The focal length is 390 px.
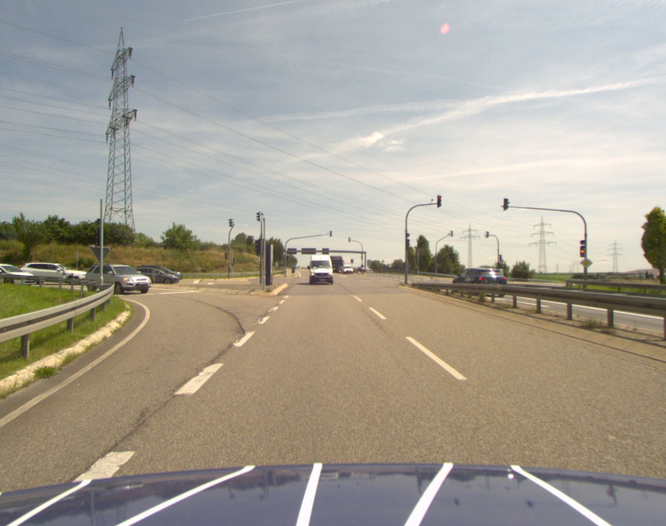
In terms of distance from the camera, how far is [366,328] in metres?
10.2

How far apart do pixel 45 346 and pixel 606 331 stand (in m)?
11.0

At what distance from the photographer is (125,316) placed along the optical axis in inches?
468

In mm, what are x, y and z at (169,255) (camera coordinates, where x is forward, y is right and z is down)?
(58870, -25644, -1166)

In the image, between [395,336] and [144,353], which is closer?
[144,353]

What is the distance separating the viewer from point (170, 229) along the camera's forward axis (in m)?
65.7

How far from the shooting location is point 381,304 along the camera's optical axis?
15.8 metres

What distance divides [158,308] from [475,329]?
12.0 m

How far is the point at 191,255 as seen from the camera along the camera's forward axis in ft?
201

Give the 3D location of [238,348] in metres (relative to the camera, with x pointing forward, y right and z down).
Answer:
(8.02, -2.02, 1.80)

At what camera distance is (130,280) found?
69.0ft

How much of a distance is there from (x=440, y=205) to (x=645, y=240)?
558 inches

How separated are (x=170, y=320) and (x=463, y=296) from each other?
11447 mm

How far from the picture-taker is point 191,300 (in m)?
18.7

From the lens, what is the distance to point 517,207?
29328 mm

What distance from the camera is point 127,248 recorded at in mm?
57057

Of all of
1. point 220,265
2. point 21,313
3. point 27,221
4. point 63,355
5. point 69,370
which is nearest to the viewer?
point 69,370

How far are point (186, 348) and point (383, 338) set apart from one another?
14.0ft

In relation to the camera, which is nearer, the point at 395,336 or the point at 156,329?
the point at 395,336

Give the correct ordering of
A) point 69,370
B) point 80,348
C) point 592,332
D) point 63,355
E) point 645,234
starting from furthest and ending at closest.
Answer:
point 645,234 → point 592,332 → point 80,348 → point 63,355 → point 69,370

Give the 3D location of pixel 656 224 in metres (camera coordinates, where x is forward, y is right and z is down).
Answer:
(27.41, 22.07, -2.63)

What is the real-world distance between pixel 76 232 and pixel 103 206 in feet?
157

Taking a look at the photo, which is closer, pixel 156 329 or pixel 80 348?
pixel 80 348
